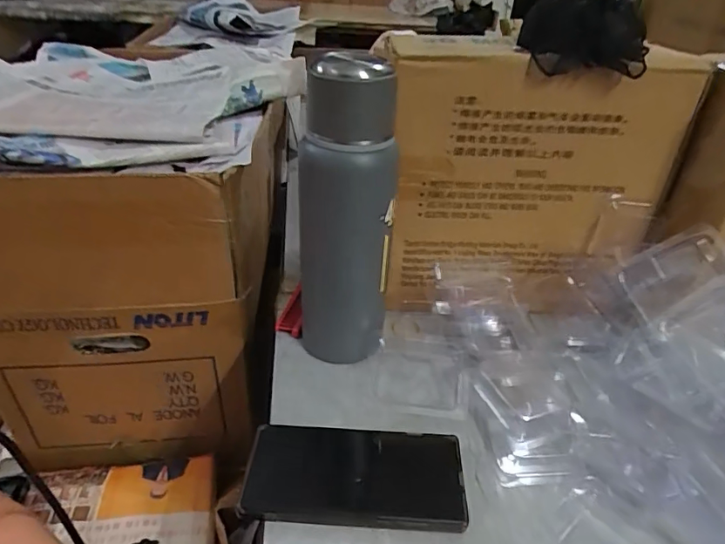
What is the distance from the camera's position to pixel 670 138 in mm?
464

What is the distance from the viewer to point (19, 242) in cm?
51.1

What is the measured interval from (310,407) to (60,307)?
0.315 meters

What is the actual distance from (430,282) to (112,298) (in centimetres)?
35.5

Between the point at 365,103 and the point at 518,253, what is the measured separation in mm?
252

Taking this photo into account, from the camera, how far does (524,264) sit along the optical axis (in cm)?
54.1

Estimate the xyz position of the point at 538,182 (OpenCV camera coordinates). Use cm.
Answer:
(17.1, -8.7, 48.6)

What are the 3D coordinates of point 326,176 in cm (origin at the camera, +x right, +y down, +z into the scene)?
(-3.0, -7.9, 41.0)

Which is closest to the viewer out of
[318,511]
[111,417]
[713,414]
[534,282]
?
[318,511]

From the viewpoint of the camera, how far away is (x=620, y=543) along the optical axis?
0.355m

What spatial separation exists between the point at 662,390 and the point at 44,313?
0.632 metres

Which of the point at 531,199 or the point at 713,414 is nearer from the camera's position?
the point at 713,414

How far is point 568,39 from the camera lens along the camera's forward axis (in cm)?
41.1

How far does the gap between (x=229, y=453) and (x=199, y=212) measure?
1.263 ft

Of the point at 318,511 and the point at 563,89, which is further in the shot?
the point at 563,89

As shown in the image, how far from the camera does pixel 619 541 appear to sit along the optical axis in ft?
1.169

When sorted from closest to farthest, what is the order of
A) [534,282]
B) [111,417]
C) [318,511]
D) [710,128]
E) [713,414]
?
[318,511] → [713,414] → [710,128] → [534,282] → [111,417]

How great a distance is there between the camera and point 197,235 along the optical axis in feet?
1.763

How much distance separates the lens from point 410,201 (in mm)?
491

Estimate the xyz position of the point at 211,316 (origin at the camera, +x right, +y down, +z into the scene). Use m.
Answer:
(-0.179, 0.052, 0.590)

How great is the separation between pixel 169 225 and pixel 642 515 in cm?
49.6

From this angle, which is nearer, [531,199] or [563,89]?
[563,89]

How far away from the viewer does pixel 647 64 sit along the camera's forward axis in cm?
42.4
